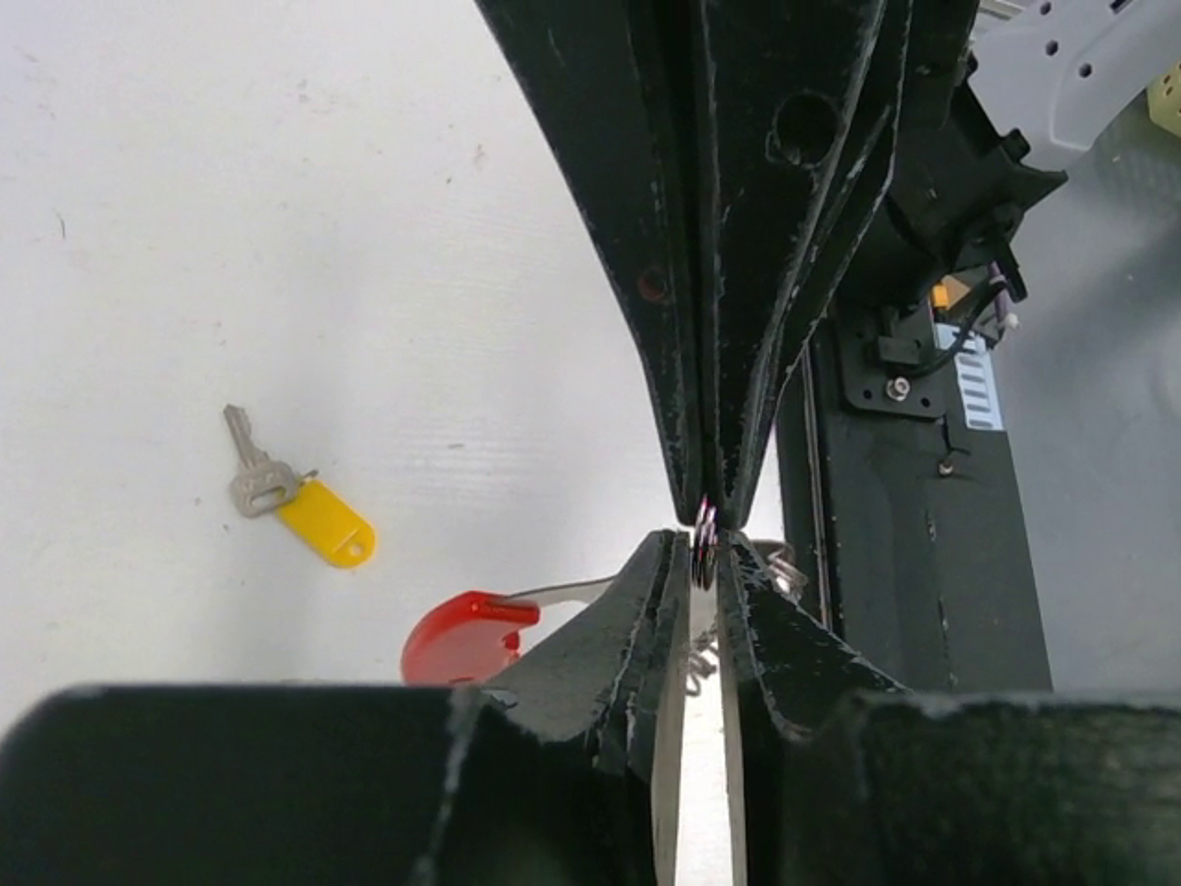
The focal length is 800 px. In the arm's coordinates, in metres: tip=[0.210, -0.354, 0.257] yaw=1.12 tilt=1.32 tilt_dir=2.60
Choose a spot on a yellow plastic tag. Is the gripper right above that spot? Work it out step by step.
Yellow plastic tag: at (316, 515)
Where the gripper would land: (526, 704)
Offset right in the picture ≈ -0.099 m
Offset up in the picture ≈ 0.074 m
Picture right, in the arm's axes = (cos(yaw), sin(yaw)) = (cos(1.12), sin(1.12)) = (0.436, 0.900)
Picture up, in the arm's axes = (-sin(yaw), cos(yaw)) = (-0.900, 0.436)
Move = offset right × picture right + offset up × picture up = -0.099 × (0.436, 0.900) + 0.074 × (-0.900, 0.436) = (-0.110, -0.057) m
Target = tip + move = (0.210, -0.354) + (-0.110, -0.057) = (0.100, -0.411) m
Length of the move = √((-0.110)² + (-0.057)²) = 0.124 m
Lined up (within 0.02 m)? 0.124 ≥ 0.02, so no
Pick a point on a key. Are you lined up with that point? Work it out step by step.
Key: at (266, 480)
Where the gripper would land: (526, 704)
Offset right in the picture ≈ -0.122 m
Offset up in the picture ≈ 0.087 m
Picture right, in the arm's axes = (cos(yaw), sin(yaw)) = (cos(1.12), sin(1.12)) = (0.436, 0.900)
Picture up, in the arm's axes = (-sin(yaw), cos(yaw)) = (-0.900, 0.436)
Move = offset right × picture right + offset up × picture up = -0.122 × (0.436, 0.900) + 0.087 × (-0.900, 0.436) = (-0.131, -0.072) m
Target = tip + move = (0.210, -0.354) + (-0.131, -0.072) = (0.079, -0.426) m
Length of the move = √((-0.131)² + (-0.072)²) = 0.149 m
Lined up (within 0.02 m)? 0.149 ≥ 0.02, so no
